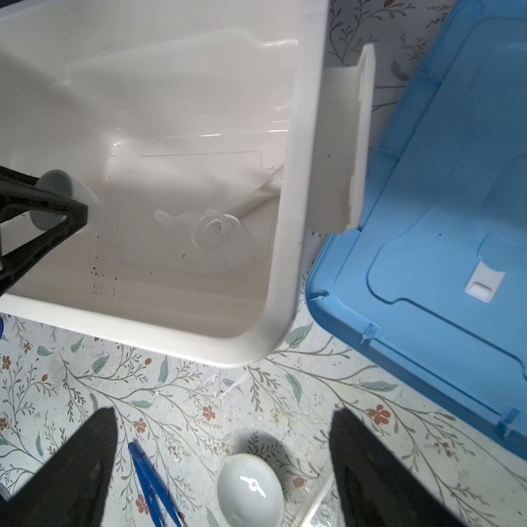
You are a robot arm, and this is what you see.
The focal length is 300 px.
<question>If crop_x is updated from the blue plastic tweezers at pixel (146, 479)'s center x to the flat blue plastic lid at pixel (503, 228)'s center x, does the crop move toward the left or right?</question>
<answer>Right.</answer>
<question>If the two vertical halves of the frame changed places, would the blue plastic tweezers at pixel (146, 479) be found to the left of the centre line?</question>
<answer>No.</answer>
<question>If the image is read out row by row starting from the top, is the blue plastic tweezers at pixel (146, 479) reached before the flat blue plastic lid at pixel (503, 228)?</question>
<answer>No.</answer>
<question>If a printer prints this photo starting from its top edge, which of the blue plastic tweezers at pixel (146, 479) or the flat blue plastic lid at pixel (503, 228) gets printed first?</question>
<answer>The flat blue plastic lid.</answer>
